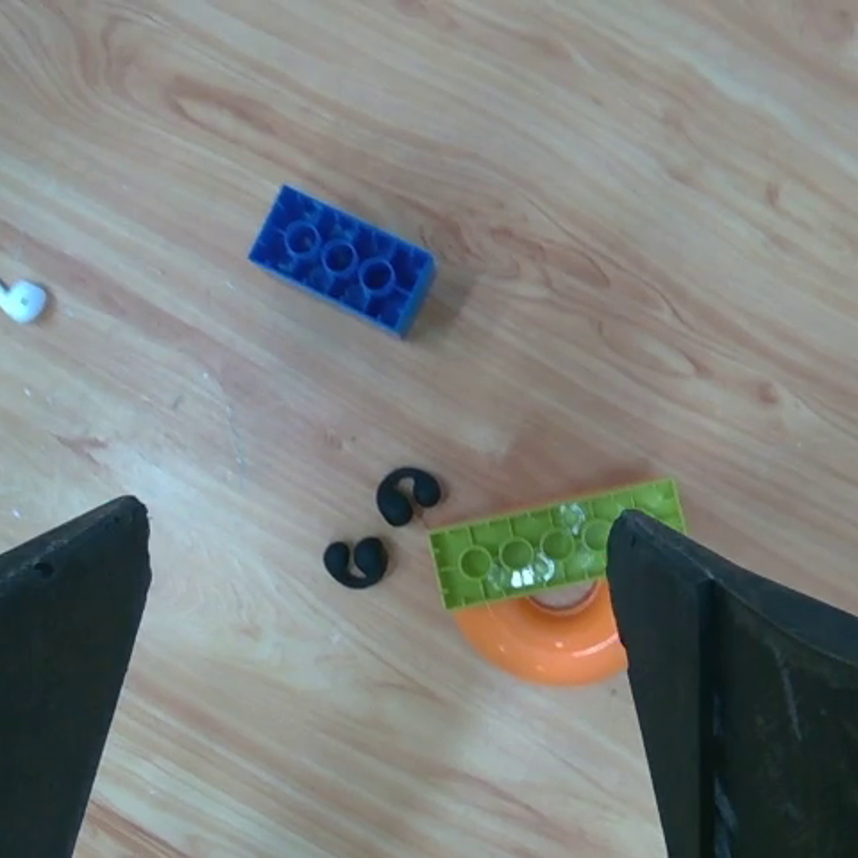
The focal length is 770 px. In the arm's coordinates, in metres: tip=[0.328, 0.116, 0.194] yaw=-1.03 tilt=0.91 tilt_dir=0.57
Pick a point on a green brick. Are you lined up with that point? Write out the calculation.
Green brick: pixel (512, 555)
Where the gripper would land if lowered vertically: (418, 481)
Offset right in the image ≈ 0.037 m
Offset up in the image ≈ -0.028 m
Image right, in the arm's axes = (cos(yaw), sin(yaw)) = (cos(-1.03), sin(-1.03)) = (0.515, -0.857)
Image up, in the arm's axes = (-sin(yaw), cos(yaw)) = (0.857, 0.515)
Move = offset right × image right + offset up × image up = 0.037 × (0.515, -0.857) + (-0.028) × (0.857, 0.515) = (-0.005, -0.046) m
Goal = tip + move = (0.328, 0.116) + (-0.005, -0.046) = (0.323, 0.070) m
Length of the move = √((-0.005)² + (-0.046)²) = 0.046 m
Lined up (within 0.02 m)? 0.046 ≥ 0.02, so no
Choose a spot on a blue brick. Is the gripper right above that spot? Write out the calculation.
Blue brick: pixel (322, 249)
Where the gripper would land if lowered vertically: (418, 481)
Offset right in the image ≈ -0.034 m
Offset up in the image ≈ 0.089 m
Image right, in the arm's axes = (cos(yaw), sin(yaw)) = (cos(-1.03), sin(-1.03)) = (0.515, -0.857)
Image up, in the arm's axes = (-sin(yaw), cos(yaw)) = (0.857, 0.515)
Move = offset right × image right + offset up × image up = -0.034 × (0.515, -0.857) + 0.089 × (0.857, 0.515) = (0.059, 0.075) m
Goal = tip + move = (0.328, 0.116) + (0.059, 0.075) = (0.387, 0.191) m
Length of the move = √(0.059² + 0.075²) = 0.095 m
Lined up (within 0.02 m)? 0.095 ≥ 0.02, so no
